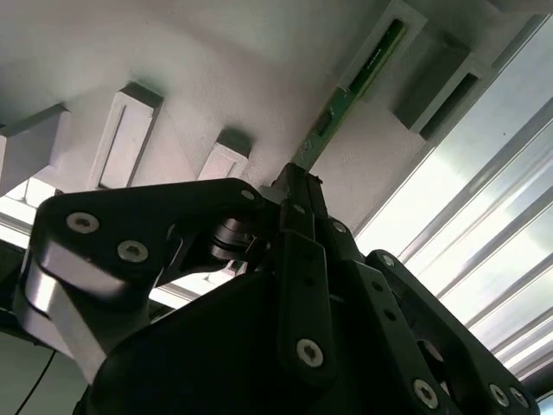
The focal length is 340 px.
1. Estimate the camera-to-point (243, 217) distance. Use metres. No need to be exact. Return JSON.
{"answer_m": 0.11}
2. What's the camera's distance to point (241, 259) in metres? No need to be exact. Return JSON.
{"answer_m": 0.11}
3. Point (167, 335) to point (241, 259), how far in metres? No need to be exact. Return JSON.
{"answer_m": 0.05}
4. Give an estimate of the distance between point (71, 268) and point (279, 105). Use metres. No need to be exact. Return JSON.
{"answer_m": 0.12}
